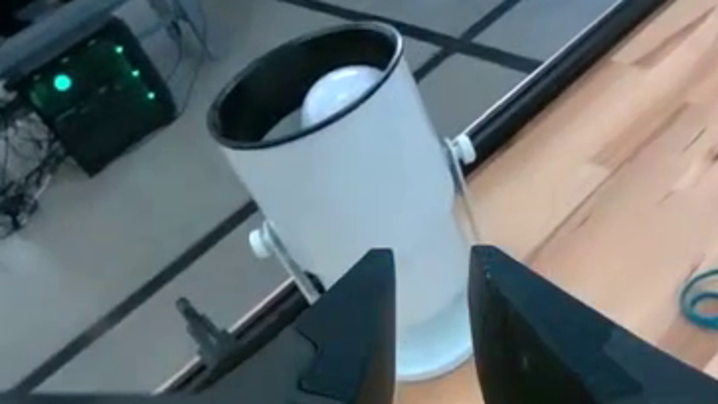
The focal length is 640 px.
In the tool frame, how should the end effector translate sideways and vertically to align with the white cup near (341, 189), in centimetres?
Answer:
2.8 centimetres left, 5.9 centimetres down
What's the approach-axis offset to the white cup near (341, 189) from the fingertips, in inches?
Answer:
approximately 7.3 inches
